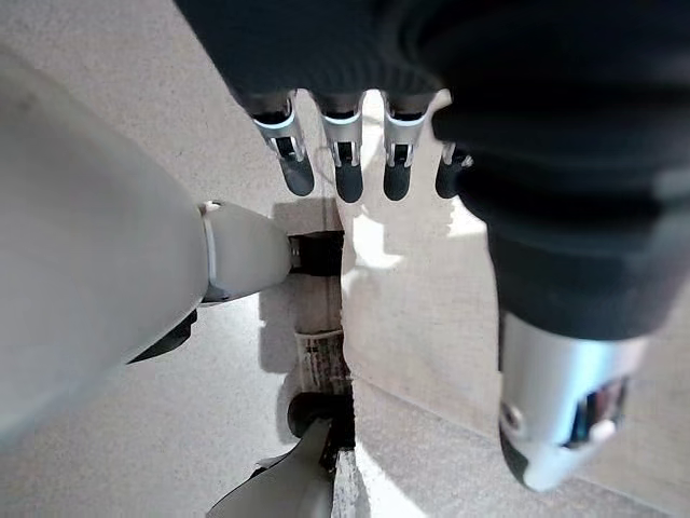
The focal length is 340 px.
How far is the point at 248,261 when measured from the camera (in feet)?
0.984

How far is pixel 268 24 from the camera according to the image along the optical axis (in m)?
0.063

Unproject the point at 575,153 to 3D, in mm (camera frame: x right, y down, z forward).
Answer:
(32, -18, 49)

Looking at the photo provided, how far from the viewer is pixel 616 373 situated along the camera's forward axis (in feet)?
0.226

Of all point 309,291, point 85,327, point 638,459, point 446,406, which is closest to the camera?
point 85,327

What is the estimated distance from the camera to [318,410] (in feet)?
1.786

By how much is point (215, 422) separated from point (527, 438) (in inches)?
24.87

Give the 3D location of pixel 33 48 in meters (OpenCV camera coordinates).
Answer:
(-0.568, -0.411, 0.588)

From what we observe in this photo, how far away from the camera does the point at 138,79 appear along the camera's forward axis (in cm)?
57.7

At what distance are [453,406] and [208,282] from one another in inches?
7.89

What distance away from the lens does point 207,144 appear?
57.2 cm

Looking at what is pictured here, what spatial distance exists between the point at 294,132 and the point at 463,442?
0.786 feet

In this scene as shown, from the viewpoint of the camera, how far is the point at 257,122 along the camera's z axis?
0.411ft

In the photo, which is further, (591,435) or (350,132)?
(350,132)

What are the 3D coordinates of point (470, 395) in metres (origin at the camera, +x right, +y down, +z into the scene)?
(0.085, 0.084, 0.242)

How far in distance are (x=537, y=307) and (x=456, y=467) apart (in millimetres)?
235

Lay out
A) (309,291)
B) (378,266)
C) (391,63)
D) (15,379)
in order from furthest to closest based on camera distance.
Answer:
(309,291) > (378,266) > (15,379) > (391,63)

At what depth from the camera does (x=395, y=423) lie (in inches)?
11.35

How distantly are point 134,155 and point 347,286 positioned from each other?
8.91 inches

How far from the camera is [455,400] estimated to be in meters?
0.250

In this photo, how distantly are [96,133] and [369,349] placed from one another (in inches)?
9.68

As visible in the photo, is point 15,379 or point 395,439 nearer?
point 15,379
